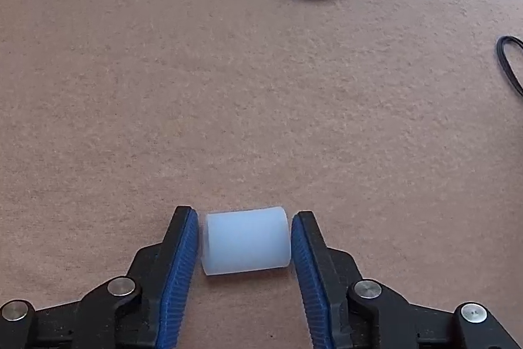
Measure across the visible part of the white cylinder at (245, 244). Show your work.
Physical size ≈ 2.1 cm
Endpoints: (242, 210), (248, 272)
Size in pixels = √((248 − 242)² + (272 − 210)²) = 62 px
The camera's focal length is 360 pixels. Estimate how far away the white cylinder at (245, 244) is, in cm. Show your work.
Depth = focal length × physical size ÷ size in pixels = 360 × 2.1 ÷ 62 = 12.2 cm
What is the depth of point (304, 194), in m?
0.137
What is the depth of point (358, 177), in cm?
14.4
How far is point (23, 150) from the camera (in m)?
0.122
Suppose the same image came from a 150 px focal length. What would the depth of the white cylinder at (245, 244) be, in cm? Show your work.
Depth = focal length × physical size ÷ size in pixels = 150 × 2.1 ÷ 62 = 5.1 cm
